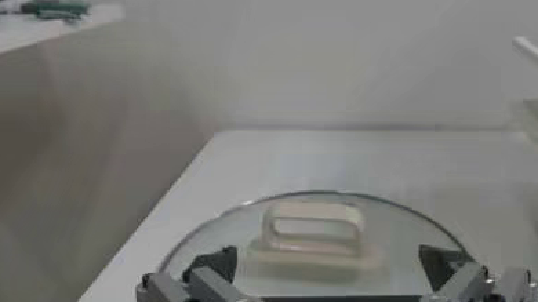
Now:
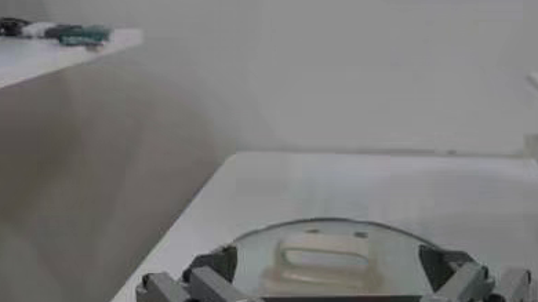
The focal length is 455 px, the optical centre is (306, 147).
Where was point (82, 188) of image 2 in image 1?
[65, 171]
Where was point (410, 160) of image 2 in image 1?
[397, 135]
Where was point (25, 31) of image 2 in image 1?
[0, 6]
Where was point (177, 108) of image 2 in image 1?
[161, 87]
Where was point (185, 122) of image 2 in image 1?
[169, 101]
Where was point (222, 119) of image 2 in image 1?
[207, 97]
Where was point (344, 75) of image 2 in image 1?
[329, 50]
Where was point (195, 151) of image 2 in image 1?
[180, 130]
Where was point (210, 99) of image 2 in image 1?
[194, 78]
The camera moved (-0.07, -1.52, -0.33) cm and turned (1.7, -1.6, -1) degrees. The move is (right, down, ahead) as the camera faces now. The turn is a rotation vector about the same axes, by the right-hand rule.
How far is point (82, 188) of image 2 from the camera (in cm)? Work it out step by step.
In image 1: (65, 171)
Lens distortion: small
Without the rotation = (65, 171) rotated by (-1.7, 1.6, 1) degrees = (80, 180)
Shift in y = 180 - 188 = -8 px, too small to triangulate
Estimated depth ~ 84.4 cm
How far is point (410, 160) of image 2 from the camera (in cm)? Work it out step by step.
In image 1: (397, 135)
Lens distortion: small
Without the rotation = (397, 135) rotated by (-1.7, 1.6, 1) degrees = (410, 150)
Shift in y = 150 - 160 = -10 px
Pixels from centre = 150 - 147 = 3 px
Depth = (focal length * move down - pixels from centre * move ahead) / shift = (455 * (-1.52) - 3 * (-0.33)) / (-10) = (-691.6 - (-0.99)) / (-10) = -690.61 / (-10) = 69.1 cm
